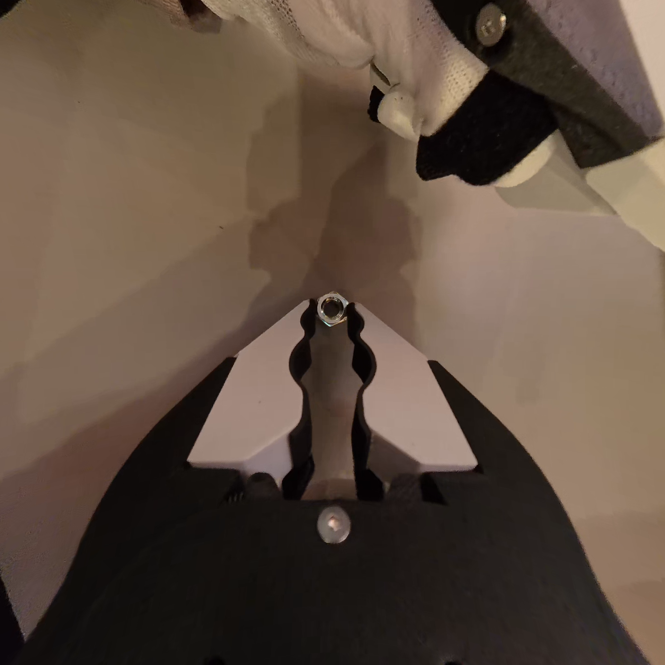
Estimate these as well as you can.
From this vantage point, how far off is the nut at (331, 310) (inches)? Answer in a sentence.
The nut at (331, 310) is at a depth of 6.1 in.

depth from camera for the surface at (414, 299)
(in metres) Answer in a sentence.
The surface at (414, 299) is at a depth of 0.163 m.

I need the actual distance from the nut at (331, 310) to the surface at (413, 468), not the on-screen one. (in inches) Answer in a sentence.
The nut at (331, 310) and the surface at (413, 468) are 4.0 in apart.

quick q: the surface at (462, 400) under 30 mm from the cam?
No.

